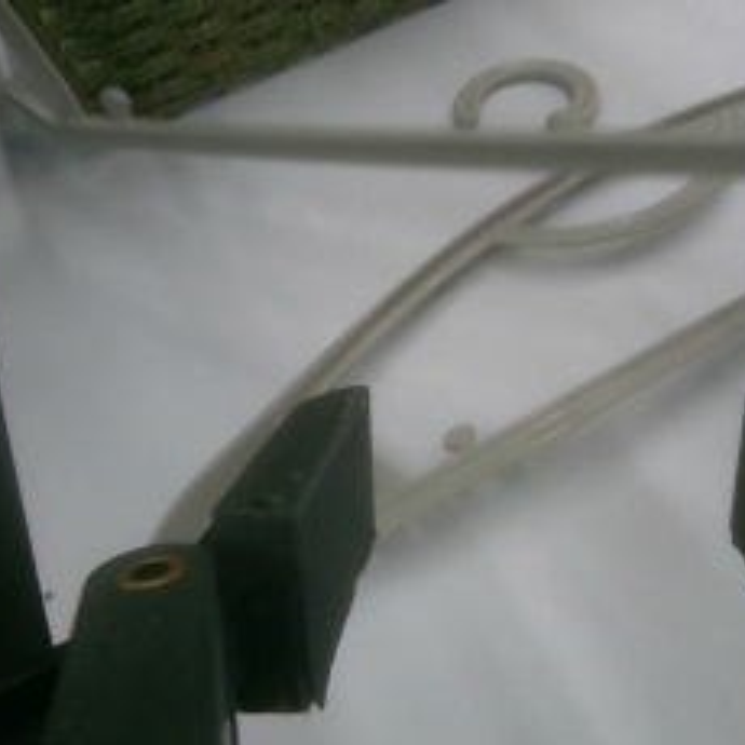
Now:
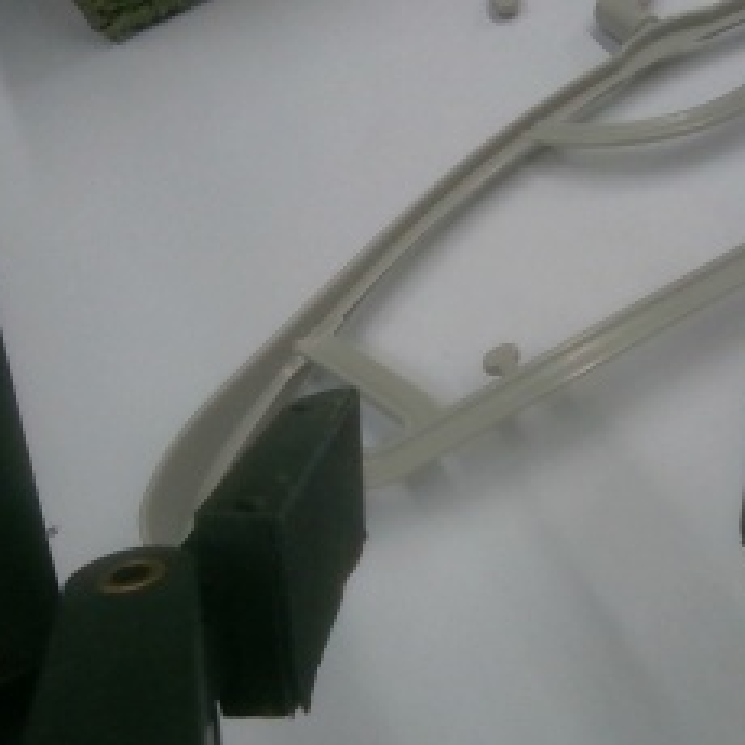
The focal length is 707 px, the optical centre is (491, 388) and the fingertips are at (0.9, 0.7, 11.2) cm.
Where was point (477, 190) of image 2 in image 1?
[445, 281]
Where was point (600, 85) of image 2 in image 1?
[549, 193]
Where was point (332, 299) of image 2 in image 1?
[319, 374]
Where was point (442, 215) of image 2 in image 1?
[409, 306]
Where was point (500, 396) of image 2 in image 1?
[463, 468]
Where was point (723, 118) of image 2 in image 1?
[659, 221]
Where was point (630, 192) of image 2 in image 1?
[575, 287]
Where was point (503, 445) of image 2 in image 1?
[462, 515]
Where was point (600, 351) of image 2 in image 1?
[569, 417]
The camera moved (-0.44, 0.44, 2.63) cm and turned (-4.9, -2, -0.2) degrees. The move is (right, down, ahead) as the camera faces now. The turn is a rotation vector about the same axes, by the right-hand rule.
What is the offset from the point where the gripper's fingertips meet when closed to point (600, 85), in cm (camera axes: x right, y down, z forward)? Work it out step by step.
Same point in image 1: (549, 193)
Lens distortion: small
With the camera's turn undone = (549, 193) rotated by (4.9, 2, 0.2) degrees = (577, 126)
Disparity in y = 126 - 85 = 41 px
Pixels from centre = 126 - 388 = -262 px
Depth = (focal length * move down - pixels from centre * move ahead) / disparity = (707 * 0.44 - (-262) * 2.63) / 41 = (311.08 - (-689.06)) / 41 = 1000.14 / 41 = 24.4 cm
Right of the camera = (x - centre x) * depth / focal length = (600 - 491) * 24.4 / 707 = 3.8 cm
Down from the camera = (y - centre y) * depth / focal length = (85 - 388) * 24.4 / 707 = -10.5 cm
Offset = (right, down, depth) - fingertips = (3.8, -10.5, 24.4) - (0.9, 0.7, 11.2) = (2.9, -11.2, 13.2) cm
Would the fingertips close on that exact spot? no
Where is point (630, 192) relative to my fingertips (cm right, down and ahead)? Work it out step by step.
Same point in image 1: (575, 287)
Lens distortion: small
With the camera's turn undone = (575, 287) rotated by (4.9, 2, 0.2) degrees = (602, 224)
Disparity in y = 224 - 192 = 32 px
Pixels from centre = 224 - 388 = -164 px
Depth = (focal length * move down - pixels from centre * move ahead) / disparity = (707 * 0.44 - (-164) * 2.63) / 32 = (311.08 - (-431.32)) / 32 = 742.4 / 32 = 23.2 cm
Right of the camera = (x - centre x) * depth / focal length = (630 - 491) * 23.2 / 707 = 4.6 cm
Down from the camera = (y - centre y) * depth / focal length = (192 - 388) * 23.2 / 707 = -6.4 cm
Offset = (right, down, depth) - fingertips = (4.6, -6.4, 23.2) - (0.9, 0.7, 11.2) = (3.7, -7.1, 12.0) cm
Would the fingertips close on that exact spot? no
